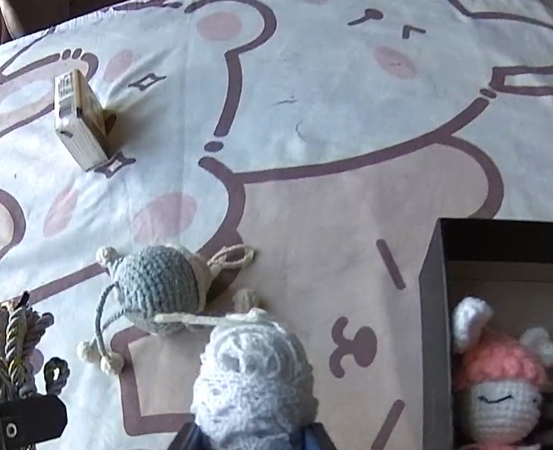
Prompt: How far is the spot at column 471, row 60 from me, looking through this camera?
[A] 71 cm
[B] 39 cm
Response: B

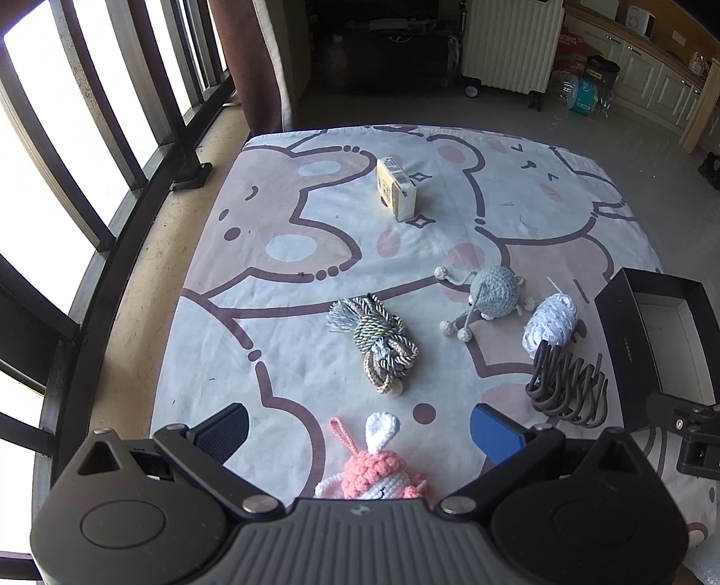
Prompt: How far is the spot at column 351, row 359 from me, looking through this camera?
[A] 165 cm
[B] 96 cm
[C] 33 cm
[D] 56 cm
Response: C

